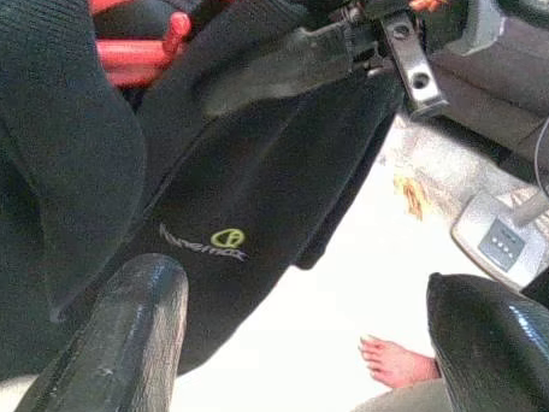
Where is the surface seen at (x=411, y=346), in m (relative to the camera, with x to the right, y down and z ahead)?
(0.276, 0.285, 0.973)

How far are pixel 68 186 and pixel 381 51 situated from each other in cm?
12.5

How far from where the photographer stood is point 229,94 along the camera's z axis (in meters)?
0.20

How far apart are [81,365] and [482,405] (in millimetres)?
62

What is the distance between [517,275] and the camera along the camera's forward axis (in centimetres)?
114.9

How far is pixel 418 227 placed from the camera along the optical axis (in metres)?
1.16

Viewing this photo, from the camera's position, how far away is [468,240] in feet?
3.81

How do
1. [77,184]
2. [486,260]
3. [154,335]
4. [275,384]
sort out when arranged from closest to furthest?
[154,335] → [77,184] → [275,384] → [486,260]

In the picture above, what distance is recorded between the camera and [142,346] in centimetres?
6.6

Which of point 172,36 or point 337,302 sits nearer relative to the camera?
point 172,36

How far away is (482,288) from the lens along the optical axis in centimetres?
8.5

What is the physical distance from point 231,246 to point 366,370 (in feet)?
2.22

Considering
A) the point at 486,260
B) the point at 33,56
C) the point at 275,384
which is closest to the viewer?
the point at 33,56

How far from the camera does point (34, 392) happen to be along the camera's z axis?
0.06 metres

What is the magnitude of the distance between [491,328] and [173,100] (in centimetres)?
15.4

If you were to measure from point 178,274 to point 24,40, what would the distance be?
85 mm

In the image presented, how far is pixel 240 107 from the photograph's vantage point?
0.728 ft

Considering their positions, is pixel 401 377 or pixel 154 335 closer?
pixel 154 335

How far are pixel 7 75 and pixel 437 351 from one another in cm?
13.0

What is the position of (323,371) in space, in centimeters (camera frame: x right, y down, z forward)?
(8.9, 30.7, 88.3)

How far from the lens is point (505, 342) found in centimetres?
7.2

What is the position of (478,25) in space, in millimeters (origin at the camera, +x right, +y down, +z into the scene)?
(79, -69, 192)

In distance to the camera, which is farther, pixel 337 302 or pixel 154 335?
pixel 337 302
